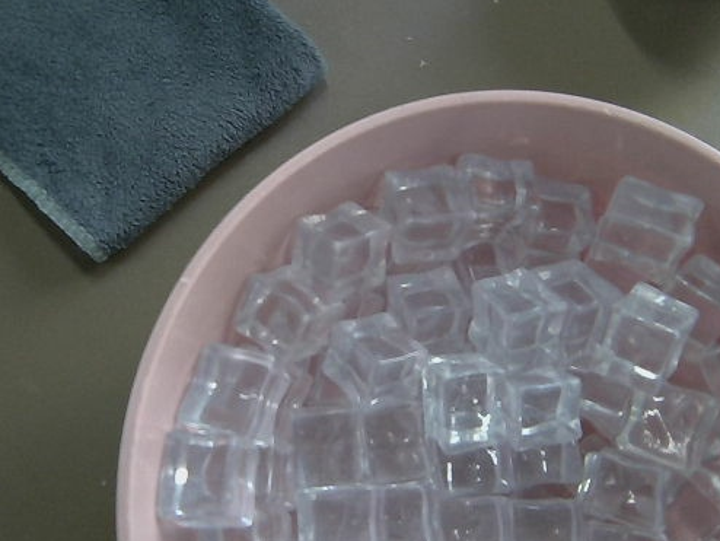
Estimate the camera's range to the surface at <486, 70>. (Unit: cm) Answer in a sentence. The range from the camera to the surface at <486, 70> is 29.2 centimetres.
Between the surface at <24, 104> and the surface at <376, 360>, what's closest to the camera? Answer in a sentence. Of the surface at <24, 104> and the surface at <376, 360>, nearest the camera position is the surface at <376, 360>.
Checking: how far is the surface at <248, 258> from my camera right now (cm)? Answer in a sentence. The camera sees the surface at <248, 258> at a depth of 18.4 centimetres.
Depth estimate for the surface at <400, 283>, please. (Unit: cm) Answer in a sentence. From the lens, the surface at <400, 283> is about 20.9 centimetres away.
